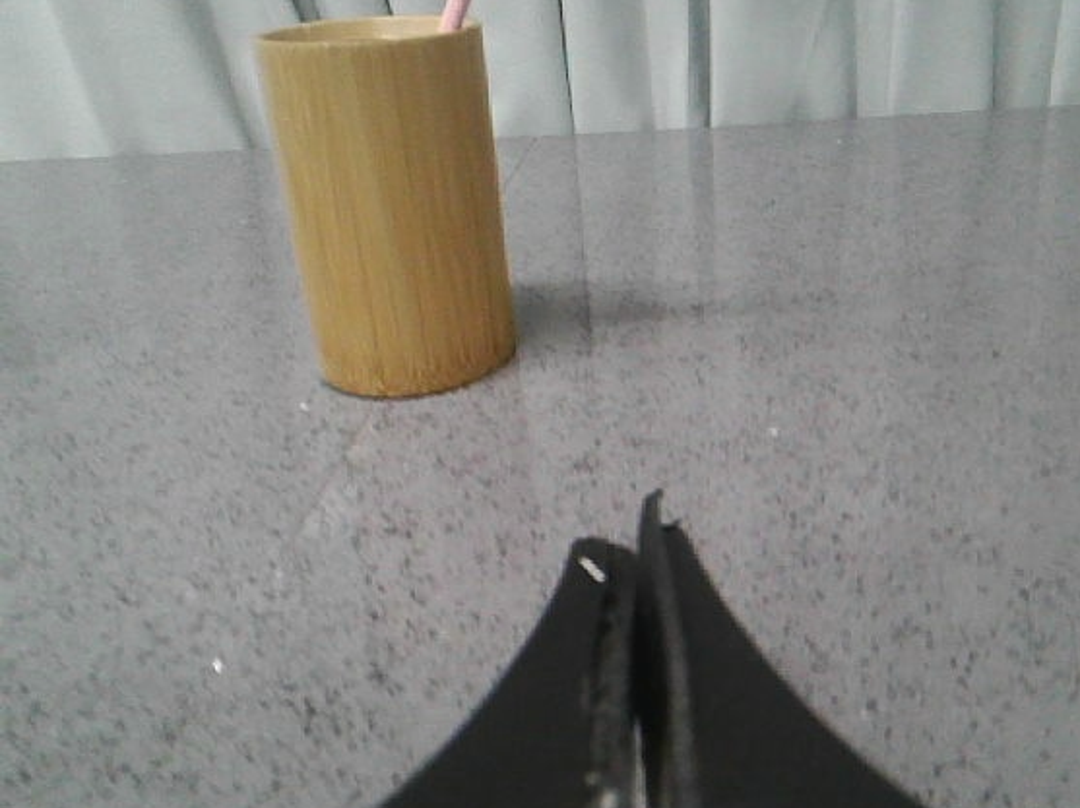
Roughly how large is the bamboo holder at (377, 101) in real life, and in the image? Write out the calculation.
Physical size ≈ 15.1 cm
Opposite edges: (367, 18), (409, 394)
Size in pixels = √((409 - 367)² + (394 - 18)²) = 378 px
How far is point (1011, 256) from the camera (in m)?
0.457
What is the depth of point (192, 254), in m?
0.548
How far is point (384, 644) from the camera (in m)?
0.246
